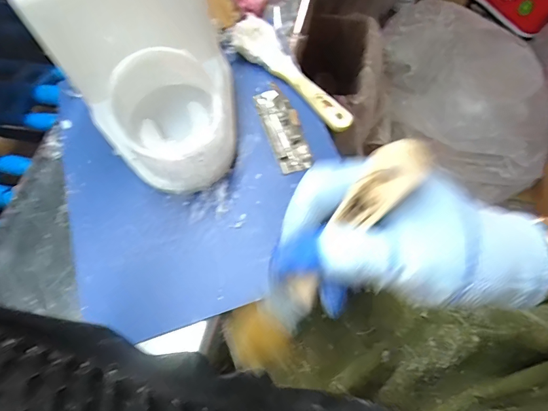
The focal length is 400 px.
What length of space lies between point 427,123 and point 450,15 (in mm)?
263

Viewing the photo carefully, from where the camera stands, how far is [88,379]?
0.214 metres

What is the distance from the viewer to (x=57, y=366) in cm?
21.1

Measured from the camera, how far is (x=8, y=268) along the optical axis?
355 mm

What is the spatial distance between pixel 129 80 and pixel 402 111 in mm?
962

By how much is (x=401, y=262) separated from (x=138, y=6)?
26.5cm

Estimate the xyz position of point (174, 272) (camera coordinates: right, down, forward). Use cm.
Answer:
(-8.7, 5.8, 34.5)

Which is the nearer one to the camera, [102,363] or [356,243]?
[356,243]

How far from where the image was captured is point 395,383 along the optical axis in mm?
353

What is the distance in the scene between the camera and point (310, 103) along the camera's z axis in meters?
0.405

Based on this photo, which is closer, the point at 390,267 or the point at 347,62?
the point at 390,267

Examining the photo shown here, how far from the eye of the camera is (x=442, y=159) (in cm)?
107.4

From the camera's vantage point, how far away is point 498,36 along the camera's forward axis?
1.021 m

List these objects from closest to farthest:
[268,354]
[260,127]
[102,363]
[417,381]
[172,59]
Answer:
1. [102,363]
2. [268,354]
3. [172,59]
4. [417,381]
5. [260,127]

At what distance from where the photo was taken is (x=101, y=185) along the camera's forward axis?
38.3cm

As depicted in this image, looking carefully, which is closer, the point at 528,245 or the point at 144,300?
the point at 528,245

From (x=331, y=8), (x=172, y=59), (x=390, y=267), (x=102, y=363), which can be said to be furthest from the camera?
(x=331, y=8)

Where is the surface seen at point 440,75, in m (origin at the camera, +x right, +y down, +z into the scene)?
(0.420, -0.329, 1.017)

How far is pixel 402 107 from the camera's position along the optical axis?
3.756 ft

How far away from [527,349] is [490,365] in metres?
0.035

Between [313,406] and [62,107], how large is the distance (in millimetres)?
388

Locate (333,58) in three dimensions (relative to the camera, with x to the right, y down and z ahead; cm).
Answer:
(15.3, -37.9, 103.1)

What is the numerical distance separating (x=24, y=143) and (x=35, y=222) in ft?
0.479
